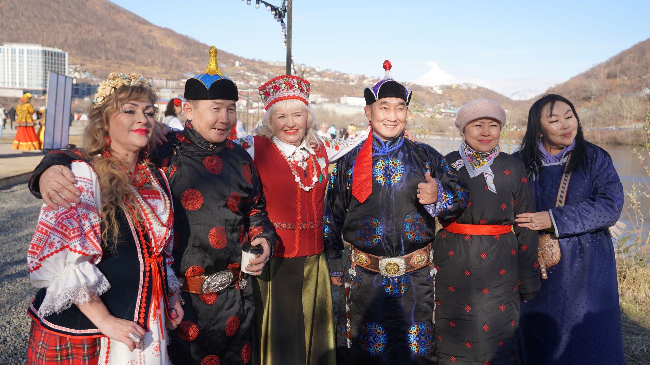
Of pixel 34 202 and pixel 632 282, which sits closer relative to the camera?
pixel 632 282

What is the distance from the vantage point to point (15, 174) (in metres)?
9.86

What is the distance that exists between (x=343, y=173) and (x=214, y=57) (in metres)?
1.04

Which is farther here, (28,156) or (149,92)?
(28,156)

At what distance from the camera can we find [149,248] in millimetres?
1770

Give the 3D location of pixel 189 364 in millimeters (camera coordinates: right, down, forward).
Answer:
(-651, 879, 2098)

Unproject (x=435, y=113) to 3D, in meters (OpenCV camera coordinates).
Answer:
(1.96, -1.22, 7.67)

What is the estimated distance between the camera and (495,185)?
274 cm

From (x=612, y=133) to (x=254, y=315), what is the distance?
3844cm

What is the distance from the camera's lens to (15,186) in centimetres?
957

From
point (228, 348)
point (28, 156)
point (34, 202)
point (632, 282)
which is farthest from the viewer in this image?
point (28, 156)

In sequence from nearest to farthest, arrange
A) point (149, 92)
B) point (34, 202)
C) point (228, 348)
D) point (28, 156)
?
point (149, 92)
point (228, 348)
point (34, 202)
point (28, 156)

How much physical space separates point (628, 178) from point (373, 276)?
53.9 feet

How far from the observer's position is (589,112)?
192 ft

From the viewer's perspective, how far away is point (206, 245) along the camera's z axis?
6.86 ft

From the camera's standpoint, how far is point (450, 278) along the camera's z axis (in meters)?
2.73

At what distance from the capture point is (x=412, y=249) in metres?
2.59

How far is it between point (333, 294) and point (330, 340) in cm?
172

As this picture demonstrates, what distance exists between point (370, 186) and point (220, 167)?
35.4 inches

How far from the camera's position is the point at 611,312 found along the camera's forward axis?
273cm

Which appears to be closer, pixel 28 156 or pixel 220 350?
pixel 220 350

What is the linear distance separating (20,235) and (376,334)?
5.77 meters

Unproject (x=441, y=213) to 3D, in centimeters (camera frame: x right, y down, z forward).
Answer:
(67, 18, 250)
